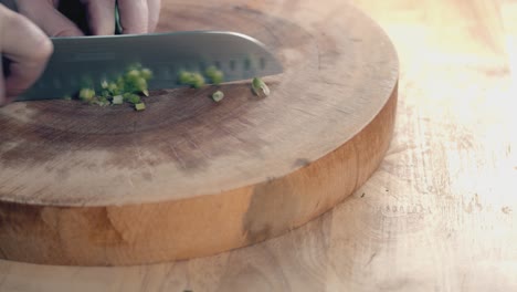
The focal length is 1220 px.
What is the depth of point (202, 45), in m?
0.835
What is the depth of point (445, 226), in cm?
77.9
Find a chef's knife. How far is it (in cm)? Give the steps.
Location: (154, 58)
Edges: (17, 100), (268, 51)
Size in pixels = √((268 − 17)² + (100 − 51)²) = 256 px
Physical size ≈ 17.5 cm
Distance from the camera = focal length × physical size ÷ size in pixels = 1220 × 17.5 ÷ 256 = 83.4 cm
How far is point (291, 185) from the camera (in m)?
0.758
